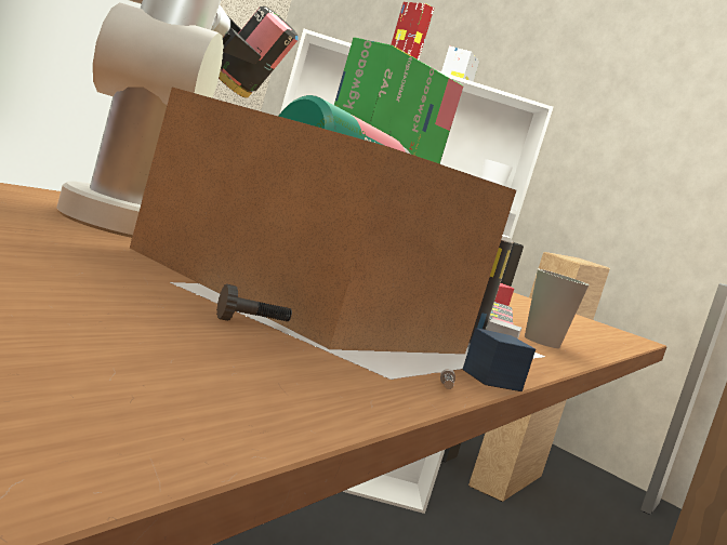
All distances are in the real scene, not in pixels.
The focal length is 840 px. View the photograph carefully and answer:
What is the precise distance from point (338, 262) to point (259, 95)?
86.10 inches

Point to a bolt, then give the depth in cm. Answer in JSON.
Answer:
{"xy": [248, 306], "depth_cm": 68.1}

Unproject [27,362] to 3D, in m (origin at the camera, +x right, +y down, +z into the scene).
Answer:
(-0.178, 0.048, 0.454)

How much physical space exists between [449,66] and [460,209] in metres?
1.566

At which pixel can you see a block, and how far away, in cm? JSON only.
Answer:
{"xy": [499, 360], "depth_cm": 72.3}

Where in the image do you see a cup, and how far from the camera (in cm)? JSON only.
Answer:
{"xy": [553, 307], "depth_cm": 103.9}

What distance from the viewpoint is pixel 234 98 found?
267.6cm

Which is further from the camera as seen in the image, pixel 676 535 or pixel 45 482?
pixel 676 535

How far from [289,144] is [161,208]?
0.182 m

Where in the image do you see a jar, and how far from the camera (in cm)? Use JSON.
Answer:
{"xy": [266, 43], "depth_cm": 143.0}

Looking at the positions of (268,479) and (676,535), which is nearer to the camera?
(268,479)

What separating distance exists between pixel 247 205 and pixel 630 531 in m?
2.351

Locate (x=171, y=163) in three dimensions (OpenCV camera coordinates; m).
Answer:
(-0.190, -0.108, 0.845)

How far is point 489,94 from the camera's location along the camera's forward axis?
90.71 inches

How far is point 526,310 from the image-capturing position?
1369 millimetres

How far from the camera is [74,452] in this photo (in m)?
0.362

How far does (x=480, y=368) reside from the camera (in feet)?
2.405

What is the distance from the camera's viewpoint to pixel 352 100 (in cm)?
98.7

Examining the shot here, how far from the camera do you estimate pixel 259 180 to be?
2.489ft

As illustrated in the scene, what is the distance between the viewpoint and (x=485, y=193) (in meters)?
0.778

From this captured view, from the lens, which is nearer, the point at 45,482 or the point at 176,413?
the point at 45,482
